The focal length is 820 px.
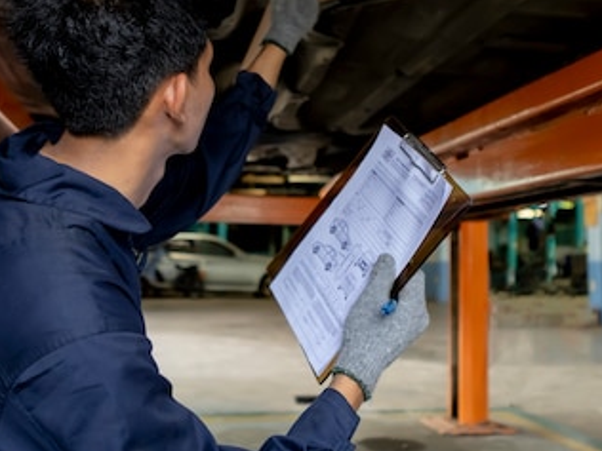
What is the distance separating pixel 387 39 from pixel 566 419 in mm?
2284

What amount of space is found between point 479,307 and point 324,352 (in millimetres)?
2742

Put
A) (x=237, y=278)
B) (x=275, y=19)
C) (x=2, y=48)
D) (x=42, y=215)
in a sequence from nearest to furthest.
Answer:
(x=42, y=215) < (x=275, y=19) < (x=2, y=48) < (x=237, y=278)

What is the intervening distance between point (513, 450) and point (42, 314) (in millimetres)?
2988

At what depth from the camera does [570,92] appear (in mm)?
1974

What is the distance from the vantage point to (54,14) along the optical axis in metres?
1.02

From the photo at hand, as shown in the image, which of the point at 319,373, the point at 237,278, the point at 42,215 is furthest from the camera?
the point at 237,278

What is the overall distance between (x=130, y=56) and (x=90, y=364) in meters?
0.39

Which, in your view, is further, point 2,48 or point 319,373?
point 2,48

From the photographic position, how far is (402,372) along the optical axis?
574 cm

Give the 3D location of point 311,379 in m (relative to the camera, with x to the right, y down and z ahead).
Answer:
(0.07, 1.01, 5.48)

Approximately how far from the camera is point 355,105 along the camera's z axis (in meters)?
4.03

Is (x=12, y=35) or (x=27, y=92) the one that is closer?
(x=12, y=35)

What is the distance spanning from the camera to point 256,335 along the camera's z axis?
788 centimetres

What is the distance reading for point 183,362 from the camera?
607 centimetres

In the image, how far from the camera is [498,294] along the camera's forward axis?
13738mm

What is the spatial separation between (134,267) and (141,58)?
0.90ft

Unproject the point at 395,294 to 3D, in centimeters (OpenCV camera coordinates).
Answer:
(14, 10, 119)

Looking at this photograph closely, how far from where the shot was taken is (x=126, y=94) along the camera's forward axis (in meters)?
1.04

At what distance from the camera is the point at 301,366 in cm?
605

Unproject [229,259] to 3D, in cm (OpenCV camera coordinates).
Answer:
(-111, 52, 1289)

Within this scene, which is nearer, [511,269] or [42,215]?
[42,215]

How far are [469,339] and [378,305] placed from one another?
112 inches
